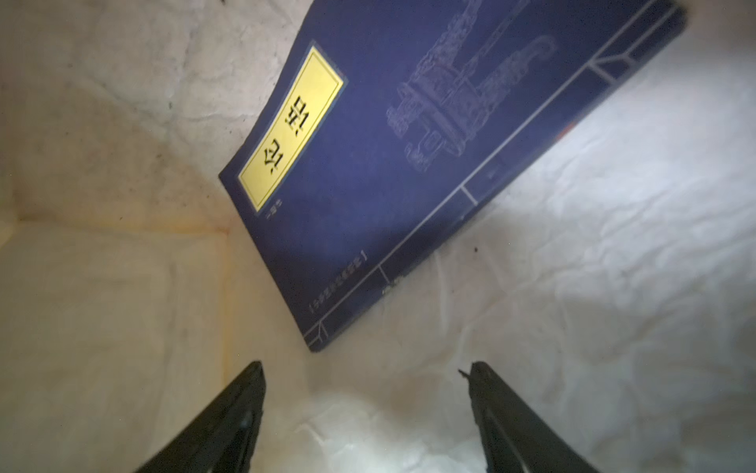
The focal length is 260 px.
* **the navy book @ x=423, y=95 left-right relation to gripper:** right
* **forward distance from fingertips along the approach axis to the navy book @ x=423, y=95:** 0.059 m
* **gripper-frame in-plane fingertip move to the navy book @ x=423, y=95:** 0.021 m right, 0.086 m up
